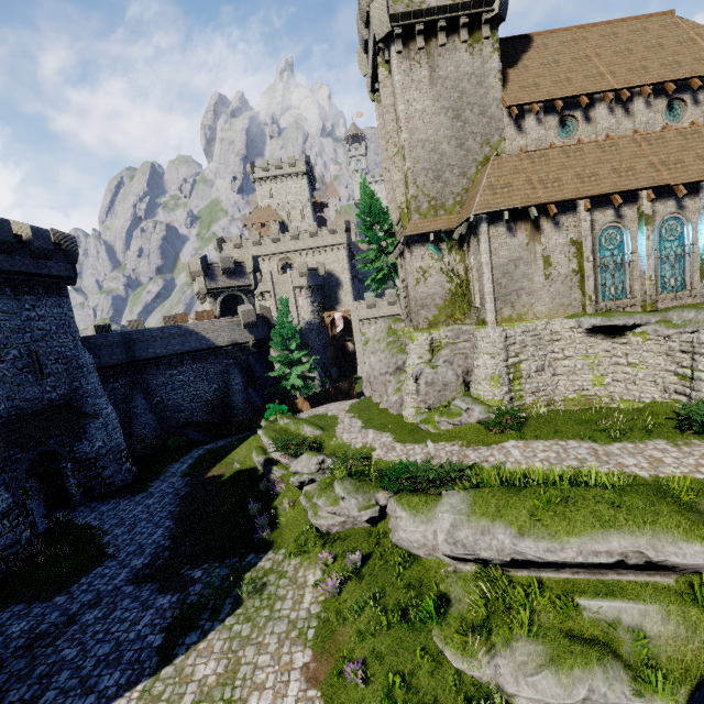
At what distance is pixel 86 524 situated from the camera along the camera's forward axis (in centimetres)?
1958

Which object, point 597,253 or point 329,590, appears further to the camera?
point 597,253

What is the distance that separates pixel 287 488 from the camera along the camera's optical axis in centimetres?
1856

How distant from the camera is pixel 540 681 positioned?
7469 millimetres

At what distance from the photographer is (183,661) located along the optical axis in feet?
33.2

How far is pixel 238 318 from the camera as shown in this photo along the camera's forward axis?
112 feet

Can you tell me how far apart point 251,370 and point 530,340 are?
25.9 m

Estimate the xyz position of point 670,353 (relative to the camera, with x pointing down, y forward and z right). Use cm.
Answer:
(7, 1485, 1344)

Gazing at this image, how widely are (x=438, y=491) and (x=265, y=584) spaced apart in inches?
277

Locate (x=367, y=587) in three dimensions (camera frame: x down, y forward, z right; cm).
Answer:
(750, 1120, 51)

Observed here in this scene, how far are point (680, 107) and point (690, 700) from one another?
2711 cm

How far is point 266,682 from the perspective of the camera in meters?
9.19

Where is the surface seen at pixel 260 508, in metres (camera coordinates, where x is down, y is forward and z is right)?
(8.12, 18.23, -4.76)

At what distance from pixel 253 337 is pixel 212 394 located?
6721 mm

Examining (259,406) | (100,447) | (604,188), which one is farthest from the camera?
(259,406)

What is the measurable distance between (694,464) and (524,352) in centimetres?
781

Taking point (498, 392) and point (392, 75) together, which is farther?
point (392, 75)

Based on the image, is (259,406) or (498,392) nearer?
(498,392)

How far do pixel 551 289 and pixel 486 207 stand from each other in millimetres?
5394

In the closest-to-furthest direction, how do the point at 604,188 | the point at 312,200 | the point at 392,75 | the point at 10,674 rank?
the point at 10,674 < the point at 604,188 < the point at 392,75 < the point at 312,200

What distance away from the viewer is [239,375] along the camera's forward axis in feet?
113

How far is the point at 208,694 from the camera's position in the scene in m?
9.10

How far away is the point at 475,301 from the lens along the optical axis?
1941 centimetres
